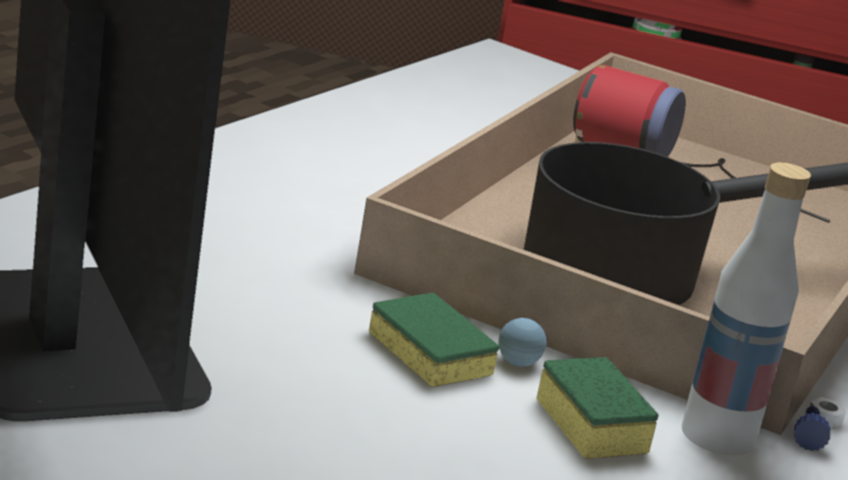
The z-distance from the camera to the sponge located at (433, 339) is 1.4 metres.
The z-distance from the camera to the jar located at (628, 110) is 1.7 metres.
The z-distance from the camera to the nut located at (830, 411) is 1.4 metres.
The z-distance from the camera to point (395, 346) is 1.4 metres.
